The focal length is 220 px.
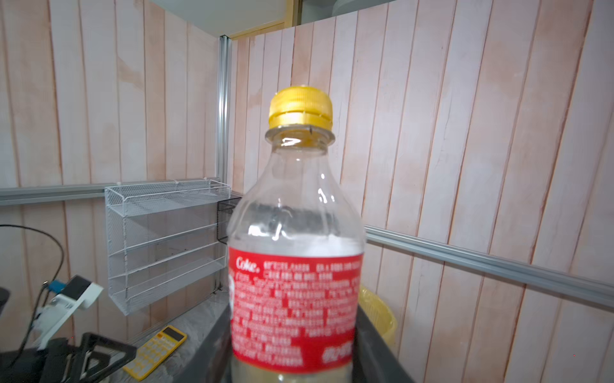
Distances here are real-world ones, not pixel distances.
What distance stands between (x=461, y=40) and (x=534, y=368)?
2.199ft

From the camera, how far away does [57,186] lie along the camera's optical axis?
1.680 feet

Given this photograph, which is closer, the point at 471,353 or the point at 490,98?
the point at 490,98

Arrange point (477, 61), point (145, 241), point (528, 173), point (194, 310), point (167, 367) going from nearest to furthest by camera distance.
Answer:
point (528, 173) → point (477, 61) → point (167, 367) → point (145, 241) → point (194, 310)

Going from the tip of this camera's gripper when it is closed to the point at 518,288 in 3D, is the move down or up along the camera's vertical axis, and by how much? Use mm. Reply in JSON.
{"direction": "down", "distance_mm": 148}

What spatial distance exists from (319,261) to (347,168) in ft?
1.964

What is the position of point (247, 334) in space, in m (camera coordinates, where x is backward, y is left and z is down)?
(-0.067, 0.014, 0.043)

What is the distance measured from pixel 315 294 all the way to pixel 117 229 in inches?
29.08

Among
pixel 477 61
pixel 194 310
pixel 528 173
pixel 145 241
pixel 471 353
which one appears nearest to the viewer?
pixel 528 173

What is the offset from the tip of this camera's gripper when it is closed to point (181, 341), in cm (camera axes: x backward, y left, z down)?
(-53.6, 32.0, 37.4)

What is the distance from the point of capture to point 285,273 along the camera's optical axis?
6.3 cm

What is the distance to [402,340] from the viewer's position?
0.582m

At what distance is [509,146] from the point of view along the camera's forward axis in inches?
17.56

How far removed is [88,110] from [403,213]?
0.848 metres

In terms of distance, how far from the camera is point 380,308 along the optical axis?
404 mm

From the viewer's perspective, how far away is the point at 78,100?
53.0 centimetres

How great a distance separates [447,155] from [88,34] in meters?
0.912

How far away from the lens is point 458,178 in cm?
49.6

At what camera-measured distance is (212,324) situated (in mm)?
720

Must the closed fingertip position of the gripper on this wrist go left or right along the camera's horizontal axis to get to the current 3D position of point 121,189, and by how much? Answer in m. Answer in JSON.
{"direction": "left", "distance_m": 0.469}

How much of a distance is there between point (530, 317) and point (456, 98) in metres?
0.460

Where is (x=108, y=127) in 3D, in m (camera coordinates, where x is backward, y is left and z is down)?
(-0.584, 0.496, -0.155)

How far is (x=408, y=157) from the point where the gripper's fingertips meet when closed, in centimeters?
56.0

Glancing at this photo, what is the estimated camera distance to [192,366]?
61 millimetres

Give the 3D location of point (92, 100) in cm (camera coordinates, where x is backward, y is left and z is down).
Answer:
(-55.0, 50.8, -21.1)

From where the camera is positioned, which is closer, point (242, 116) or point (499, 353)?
point (499, 353)
